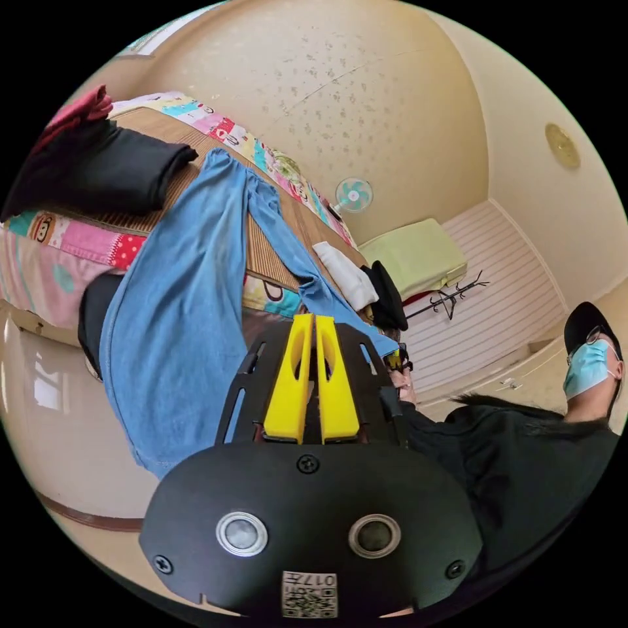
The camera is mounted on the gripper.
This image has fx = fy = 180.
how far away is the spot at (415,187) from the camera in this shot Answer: about 80in
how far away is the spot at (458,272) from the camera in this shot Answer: about 93in
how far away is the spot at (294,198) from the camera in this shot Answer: about 45in
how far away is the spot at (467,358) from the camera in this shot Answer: about 93in
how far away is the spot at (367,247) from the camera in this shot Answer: about 115in
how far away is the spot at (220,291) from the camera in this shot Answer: about 13in
